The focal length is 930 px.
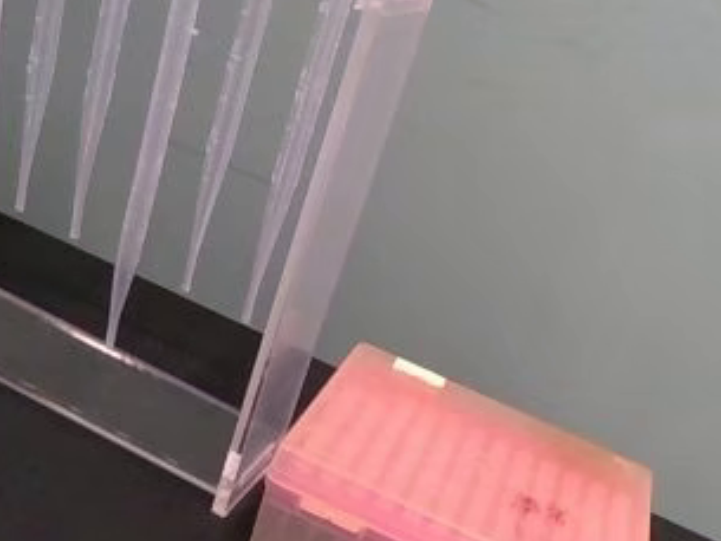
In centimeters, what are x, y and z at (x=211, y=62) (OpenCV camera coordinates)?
(-11.3, -15.7, 71.7)

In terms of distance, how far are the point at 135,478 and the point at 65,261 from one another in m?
0.154

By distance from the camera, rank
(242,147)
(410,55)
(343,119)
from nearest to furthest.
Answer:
1. (343,119)
2. (410,55)
3. (242,147)

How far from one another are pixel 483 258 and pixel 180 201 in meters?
0.251

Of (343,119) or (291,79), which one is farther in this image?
(291,79)

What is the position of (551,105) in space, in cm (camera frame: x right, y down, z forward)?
(13.1, -11.2, 64.8)

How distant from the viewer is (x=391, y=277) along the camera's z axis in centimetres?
73.6

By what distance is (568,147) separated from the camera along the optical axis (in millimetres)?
654

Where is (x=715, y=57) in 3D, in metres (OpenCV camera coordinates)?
(0.225, -0.134, 0.603)

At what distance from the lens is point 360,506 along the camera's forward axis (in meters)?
0.267

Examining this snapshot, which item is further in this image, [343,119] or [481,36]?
[481,36]

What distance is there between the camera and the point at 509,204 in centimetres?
68.3

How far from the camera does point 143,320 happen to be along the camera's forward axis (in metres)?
0.408

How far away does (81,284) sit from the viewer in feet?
1.375

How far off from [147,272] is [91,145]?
491 millimetres

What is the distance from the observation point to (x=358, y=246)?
735 millimetres

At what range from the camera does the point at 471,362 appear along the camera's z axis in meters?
0.738

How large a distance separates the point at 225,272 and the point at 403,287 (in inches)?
5.92

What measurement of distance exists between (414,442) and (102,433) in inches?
4.47

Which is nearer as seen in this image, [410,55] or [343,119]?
[343,119]

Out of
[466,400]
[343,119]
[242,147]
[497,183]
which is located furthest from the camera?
[242,147]

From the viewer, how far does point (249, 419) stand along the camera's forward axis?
11.67 inches

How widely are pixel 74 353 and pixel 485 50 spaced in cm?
40.0
